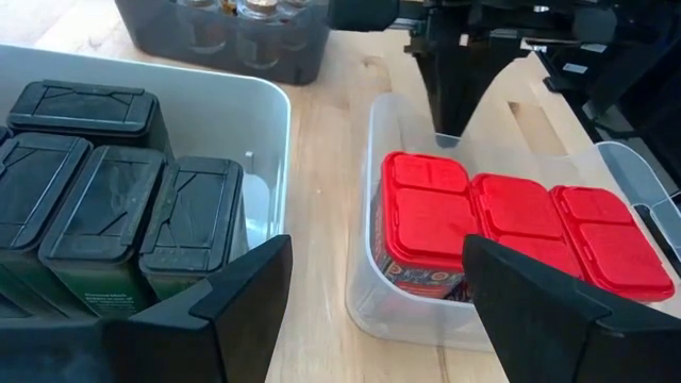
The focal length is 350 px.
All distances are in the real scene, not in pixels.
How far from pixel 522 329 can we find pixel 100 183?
0.500ft

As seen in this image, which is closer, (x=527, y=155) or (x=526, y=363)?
(x=526, y=363)

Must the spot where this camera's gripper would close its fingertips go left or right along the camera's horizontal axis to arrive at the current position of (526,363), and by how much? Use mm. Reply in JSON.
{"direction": "right", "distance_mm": 30}

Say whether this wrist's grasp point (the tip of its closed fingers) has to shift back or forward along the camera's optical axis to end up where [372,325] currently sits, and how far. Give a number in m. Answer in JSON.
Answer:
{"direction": "forward", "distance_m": 0.086}

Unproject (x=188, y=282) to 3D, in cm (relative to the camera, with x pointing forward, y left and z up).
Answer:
(12.6, 5.7, -3.2)

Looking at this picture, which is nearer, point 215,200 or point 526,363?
point 526,363

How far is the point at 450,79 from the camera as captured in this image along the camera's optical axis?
0.769 feet

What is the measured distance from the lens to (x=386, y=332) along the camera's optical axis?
0.650 feet

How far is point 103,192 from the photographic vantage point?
0.438ft

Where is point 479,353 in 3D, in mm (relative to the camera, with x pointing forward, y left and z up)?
(213, -85, -99)

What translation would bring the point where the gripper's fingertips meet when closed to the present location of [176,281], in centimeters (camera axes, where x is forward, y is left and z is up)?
(1.6, 7.1, -1.3)

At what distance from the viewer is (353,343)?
20.2 centimetres

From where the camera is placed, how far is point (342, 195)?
26.6 centimetres

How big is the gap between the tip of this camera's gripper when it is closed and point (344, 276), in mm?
122

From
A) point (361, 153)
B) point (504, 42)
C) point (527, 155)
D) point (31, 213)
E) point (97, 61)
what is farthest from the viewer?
point (527, 155)

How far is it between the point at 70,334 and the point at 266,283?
0.048m

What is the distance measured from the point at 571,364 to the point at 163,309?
2.94 inches

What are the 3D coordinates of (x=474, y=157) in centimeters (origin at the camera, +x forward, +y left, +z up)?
(32.4, -12.3, 3.5)

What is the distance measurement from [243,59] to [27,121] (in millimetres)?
205

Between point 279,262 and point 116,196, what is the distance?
0.085 m

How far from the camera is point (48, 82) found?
0.163 meters

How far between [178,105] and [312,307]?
0.152 metres

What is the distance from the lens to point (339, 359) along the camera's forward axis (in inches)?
7.68

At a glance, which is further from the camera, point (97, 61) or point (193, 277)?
point (97, 61)

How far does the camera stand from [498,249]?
91 mm

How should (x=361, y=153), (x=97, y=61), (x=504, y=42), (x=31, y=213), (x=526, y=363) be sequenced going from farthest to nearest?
(x=361, y=153) > (x=504, y=42) > (x=97, y=61) > (x=31, y=213) > (x=526, y=363)

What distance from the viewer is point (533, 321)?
72 mm
